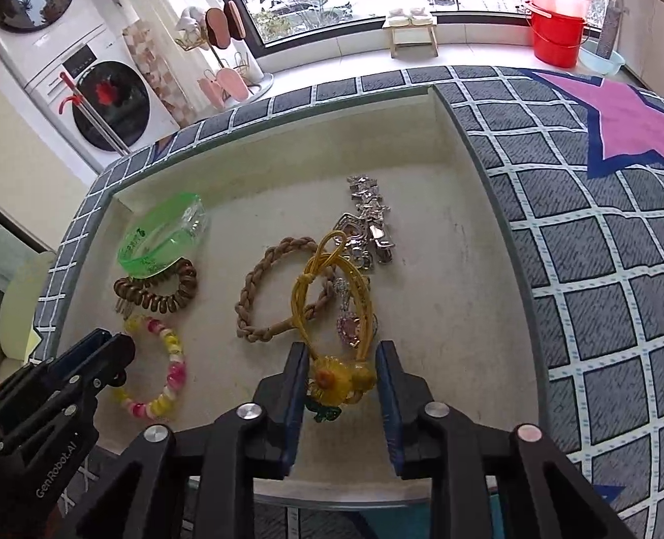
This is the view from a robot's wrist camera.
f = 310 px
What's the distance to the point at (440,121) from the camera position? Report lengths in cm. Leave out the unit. 16.4
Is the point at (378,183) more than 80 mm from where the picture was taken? Yes.
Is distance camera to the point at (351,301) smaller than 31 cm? Yes.
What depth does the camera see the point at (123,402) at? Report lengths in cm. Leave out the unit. 14.7
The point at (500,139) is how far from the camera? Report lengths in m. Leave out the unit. 0.172
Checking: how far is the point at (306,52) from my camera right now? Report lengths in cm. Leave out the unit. 150.9
